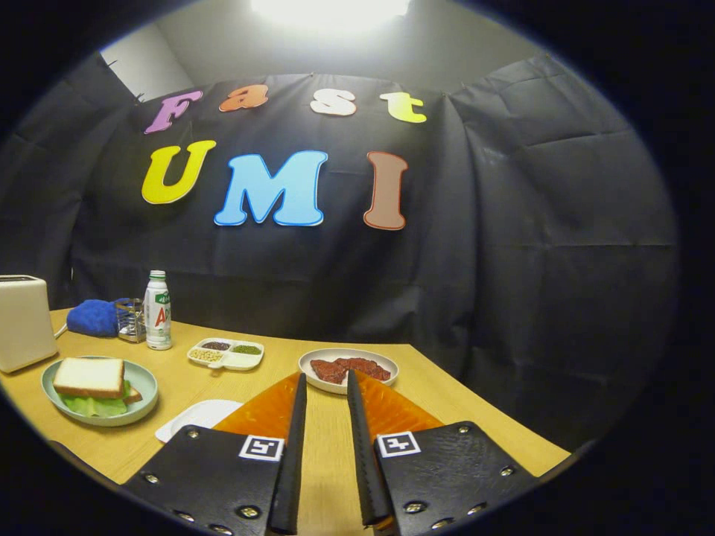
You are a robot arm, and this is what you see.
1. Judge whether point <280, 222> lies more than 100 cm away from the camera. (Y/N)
N
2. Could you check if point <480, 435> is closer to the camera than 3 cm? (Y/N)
N
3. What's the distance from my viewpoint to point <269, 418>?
8.3 cm
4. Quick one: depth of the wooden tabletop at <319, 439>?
24.0 cm
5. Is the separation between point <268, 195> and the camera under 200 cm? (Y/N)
Y
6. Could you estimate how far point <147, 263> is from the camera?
65.1 cm
